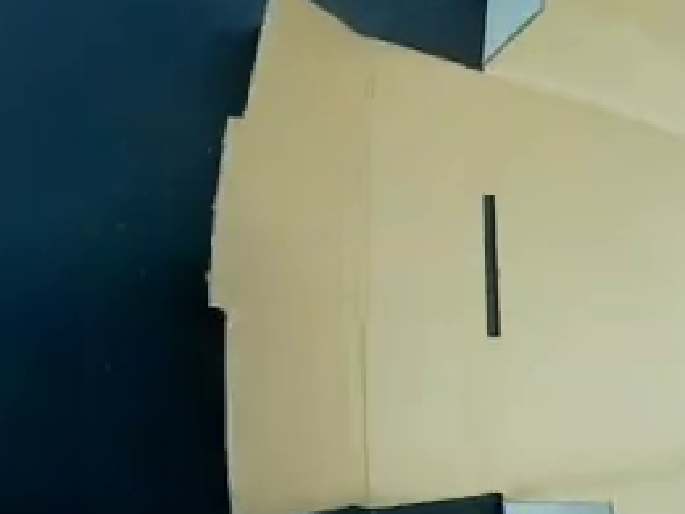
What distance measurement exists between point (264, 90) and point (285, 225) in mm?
35

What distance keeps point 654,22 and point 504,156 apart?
12.7 centimetres

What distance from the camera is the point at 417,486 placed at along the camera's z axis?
0.14m

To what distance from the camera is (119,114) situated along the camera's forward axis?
151 millimetres

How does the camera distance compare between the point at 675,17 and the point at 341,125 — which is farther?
the point at 675,17

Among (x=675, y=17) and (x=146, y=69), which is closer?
(x=146, y=69)

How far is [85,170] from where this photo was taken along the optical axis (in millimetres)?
145

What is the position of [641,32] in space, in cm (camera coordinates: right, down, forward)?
(12.8, -10.9, 21.3)

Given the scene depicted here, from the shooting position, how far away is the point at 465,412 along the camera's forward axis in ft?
0.50

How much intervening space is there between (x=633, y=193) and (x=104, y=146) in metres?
0.18

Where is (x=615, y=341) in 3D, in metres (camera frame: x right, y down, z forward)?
(0.093, 0.028, 0.172)

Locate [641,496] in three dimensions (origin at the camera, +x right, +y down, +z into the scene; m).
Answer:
(0.102, 0.084, 0.160)

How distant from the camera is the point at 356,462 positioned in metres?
0.14

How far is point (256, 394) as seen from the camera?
12.1cm

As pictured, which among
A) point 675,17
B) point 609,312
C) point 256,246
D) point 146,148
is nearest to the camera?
point 256,246

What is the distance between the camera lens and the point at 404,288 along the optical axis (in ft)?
0.52

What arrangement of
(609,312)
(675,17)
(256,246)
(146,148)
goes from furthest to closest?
1. (675,17)
2. (609,312)
3. (146,148)
4. (256,246)

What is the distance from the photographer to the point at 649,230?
0.615 feet

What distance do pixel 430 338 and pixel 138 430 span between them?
0.09m

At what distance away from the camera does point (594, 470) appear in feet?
0.52

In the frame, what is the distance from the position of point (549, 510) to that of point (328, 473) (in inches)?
2.94

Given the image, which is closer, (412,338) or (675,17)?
(412,338)

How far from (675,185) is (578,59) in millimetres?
66
